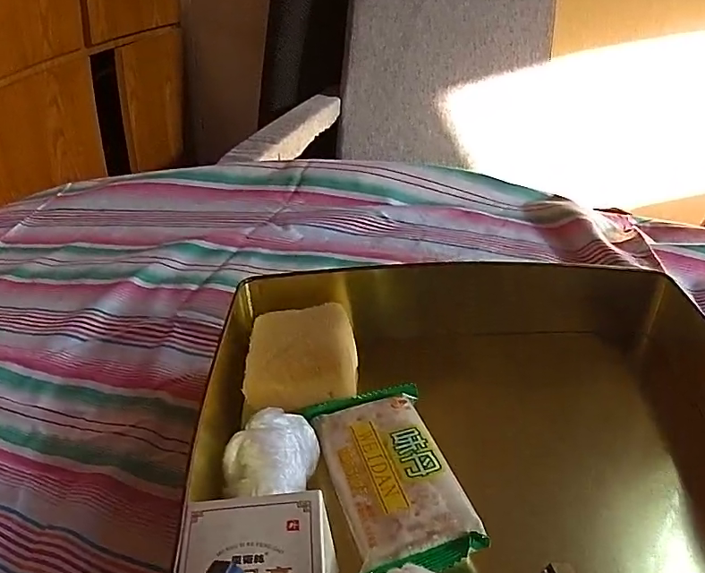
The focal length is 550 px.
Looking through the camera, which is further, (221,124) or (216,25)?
(221,124)

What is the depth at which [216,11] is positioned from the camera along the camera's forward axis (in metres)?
1.261

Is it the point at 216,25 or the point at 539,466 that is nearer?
the point at 539,466

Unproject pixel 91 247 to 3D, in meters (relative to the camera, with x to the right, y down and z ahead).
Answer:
(-0.253, -0.050, 0.499)

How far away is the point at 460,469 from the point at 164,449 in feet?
0.519

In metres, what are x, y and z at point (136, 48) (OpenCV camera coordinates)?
(-0.467, -0.548, 1.071)

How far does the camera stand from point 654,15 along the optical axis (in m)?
0.829

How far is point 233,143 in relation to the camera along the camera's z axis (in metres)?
1.420

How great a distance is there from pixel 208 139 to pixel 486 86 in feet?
2.538

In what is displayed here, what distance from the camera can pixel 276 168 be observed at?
0.573 meters

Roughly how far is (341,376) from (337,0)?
1.001 meters

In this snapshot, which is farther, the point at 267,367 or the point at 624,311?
the point at 624,311

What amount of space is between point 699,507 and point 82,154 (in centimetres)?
115.9

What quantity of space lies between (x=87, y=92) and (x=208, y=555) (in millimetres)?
1099

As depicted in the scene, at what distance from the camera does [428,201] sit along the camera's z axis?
53.1cm

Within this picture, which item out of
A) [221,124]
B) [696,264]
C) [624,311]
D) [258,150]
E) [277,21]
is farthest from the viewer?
[221,124]

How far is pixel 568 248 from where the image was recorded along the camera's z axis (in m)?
0.458

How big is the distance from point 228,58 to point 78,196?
852 millimetres

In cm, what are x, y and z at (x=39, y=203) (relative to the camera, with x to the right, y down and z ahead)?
(-39.6, -12.8, 62.3)

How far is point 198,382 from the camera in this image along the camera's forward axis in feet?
1.059

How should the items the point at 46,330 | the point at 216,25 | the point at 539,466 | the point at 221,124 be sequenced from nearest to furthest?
the point at 539,466, the point at 46,330, the point at 216,25, the point at 221,124

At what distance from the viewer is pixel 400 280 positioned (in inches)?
13.05

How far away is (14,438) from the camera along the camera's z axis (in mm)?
286
